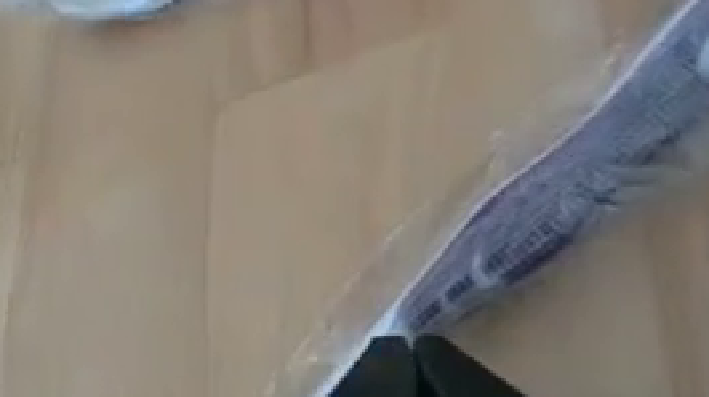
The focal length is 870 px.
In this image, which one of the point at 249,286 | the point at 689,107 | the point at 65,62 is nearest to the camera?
the point at 689,107

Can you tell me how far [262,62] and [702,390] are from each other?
93mm

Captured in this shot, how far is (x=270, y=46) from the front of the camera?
0.520 ft

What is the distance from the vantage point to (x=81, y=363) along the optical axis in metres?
0.149

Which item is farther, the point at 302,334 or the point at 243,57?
the point at 243,57

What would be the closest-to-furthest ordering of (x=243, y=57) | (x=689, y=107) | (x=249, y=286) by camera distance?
1. (x=689, y=107)
2. (x=249, y=286)
3. (x=243, y=57)

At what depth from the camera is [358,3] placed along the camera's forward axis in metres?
0.153

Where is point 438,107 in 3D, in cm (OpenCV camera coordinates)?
(1.3, -1.4, 13.6)

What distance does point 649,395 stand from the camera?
0.105 metres

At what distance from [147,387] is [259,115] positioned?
0.166ft

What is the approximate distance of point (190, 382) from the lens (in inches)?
5.38

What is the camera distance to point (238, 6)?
0.167m

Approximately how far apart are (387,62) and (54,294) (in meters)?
0.075

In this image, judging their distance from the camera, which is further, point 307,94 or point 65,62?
point 65,62

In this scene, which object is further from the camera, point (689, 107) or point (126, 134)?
point (126, 134)

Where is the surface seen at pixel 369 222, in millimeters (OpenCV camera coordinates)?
(2, 4, 134)

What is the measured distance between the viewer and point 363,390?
0.086 meters

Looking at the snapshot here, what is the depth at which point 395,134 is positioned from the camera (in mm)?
138

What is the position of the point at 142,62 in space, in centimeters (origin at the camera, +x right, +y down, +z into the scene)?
(-4.3, -2.8, 17.4)

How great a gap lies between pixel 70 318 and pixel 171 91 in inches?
1.85

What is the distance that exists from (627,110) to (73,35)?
4.90 inches

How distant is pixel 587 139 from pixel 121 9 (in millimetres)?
97

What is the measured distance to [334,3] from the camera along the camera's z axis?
155 mm
